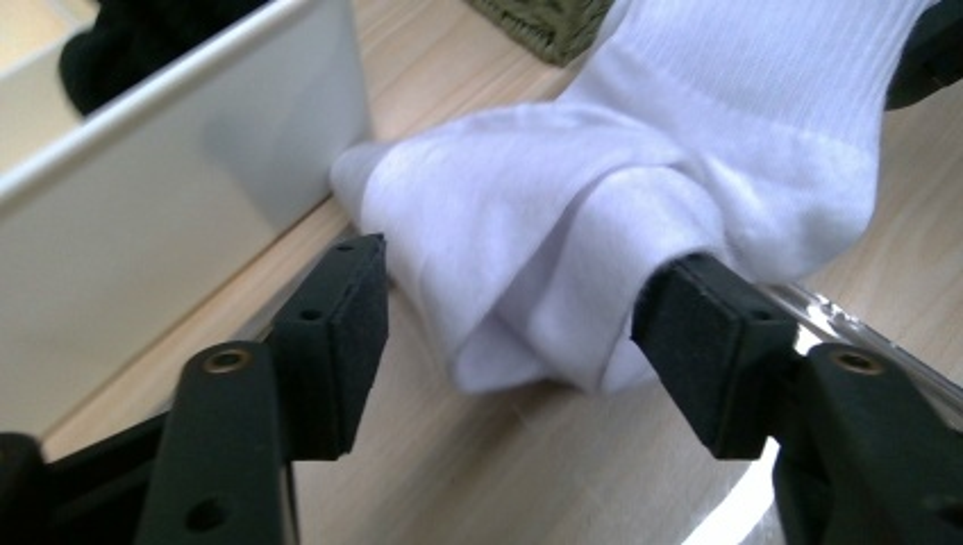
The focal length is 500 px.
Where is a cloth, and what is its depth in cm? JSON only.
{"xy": [700, 151], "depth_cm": 11.4}
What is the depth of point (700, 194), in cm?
9.9
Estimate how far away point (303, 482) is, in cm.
13.8
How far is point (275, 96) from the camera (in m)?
0.117
